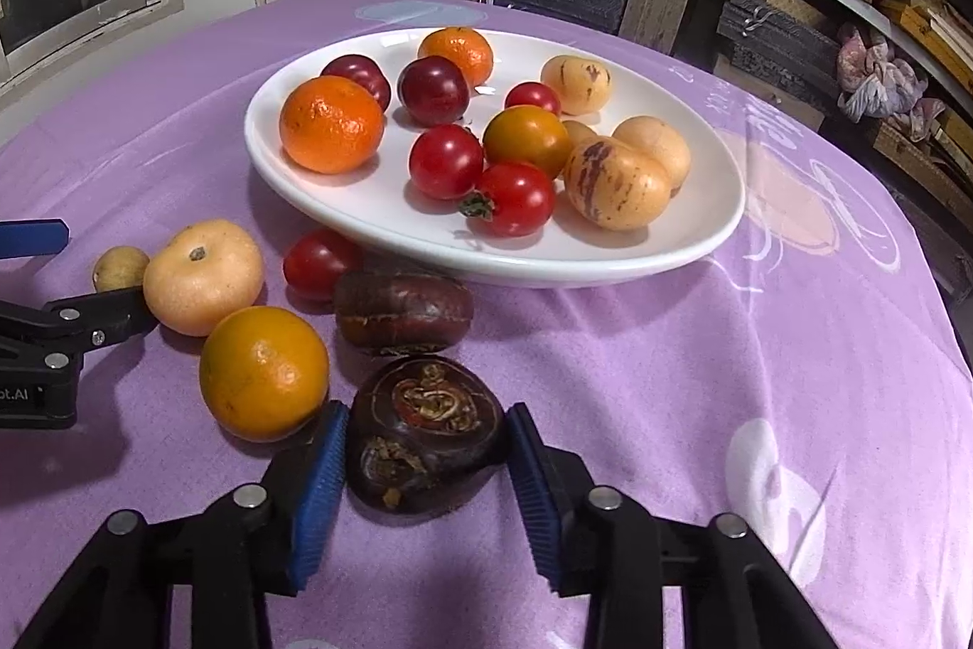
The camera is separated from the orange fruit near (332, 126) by 167 mm.
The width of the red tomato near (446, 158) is 30 mm.
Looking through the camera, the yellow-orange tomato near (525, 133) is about 167 mm away.
